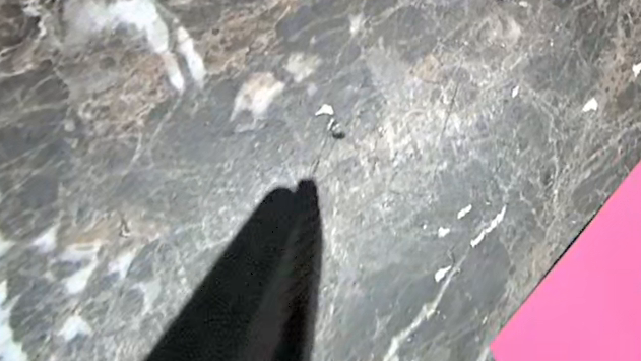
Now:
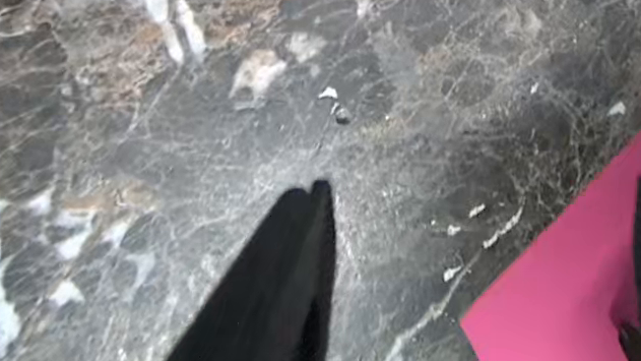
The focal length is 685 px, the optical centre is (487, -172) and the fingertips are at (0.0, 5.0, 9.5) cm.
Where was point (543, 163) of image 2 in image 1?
[523, 162]
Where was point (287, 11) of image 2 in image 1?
[284, 33]
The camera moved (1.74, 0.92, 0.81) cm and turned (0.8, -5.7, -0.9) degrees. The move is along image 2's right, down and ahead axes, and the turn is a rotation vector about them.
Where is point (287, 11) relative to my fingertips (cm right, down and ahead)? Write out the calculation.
Same point in image 1: (284, 33)
Lens distortion: small
Corrected for the turn = (284, 33) rotated by (-0.8, 5.7, 0.9) degrees = (352, 36)
Disparity in x = 352 − 287 = 65 px
Pixels from centre = 352 − 487 = -135 px
Depth = (focal length × move right − pixels from centre × move ahead) / disparity = (685 × 1.74 − (-135) × 0.81) / 65 = (1191.9 − (-109.35)) / 65 = 1301.25 / 65 = 20.0 cm
Right of the camera ≈ -5.8 cm
Down from the camera ≈ 5.0 cm
Offset = (right, down, depth) − fingertips = (-5.8, 5.0, 20.0) − (0.0, 5.0, 9.5) = (-5.8, 0.0, 10.5) cm
Between the fingers? no
